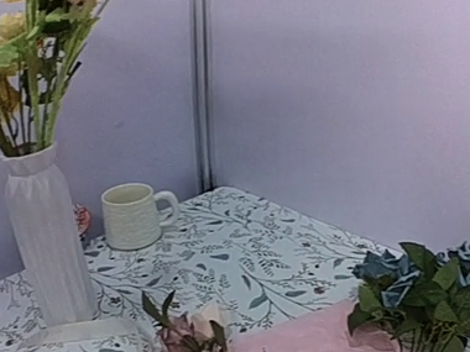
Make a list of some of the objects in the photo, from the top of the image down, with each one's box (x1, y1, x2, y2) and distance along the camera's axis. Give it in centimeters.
white vase: [2, 146, 96, 326]; 41.1 cm
white mug: [101, 183, 179, 251]; 66.0 cm
blue artificial flower: [352, 251, 422, 308]; 50.6 cm

